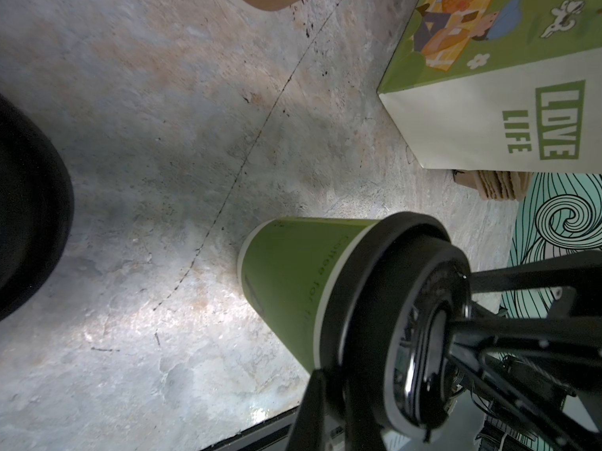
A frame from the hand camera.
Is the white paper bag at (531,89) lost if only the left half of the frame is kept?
yes

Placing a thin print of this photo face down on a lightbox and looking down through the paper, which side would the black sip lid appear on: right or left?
left

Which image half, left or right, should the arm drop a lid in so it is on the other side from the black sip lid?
left

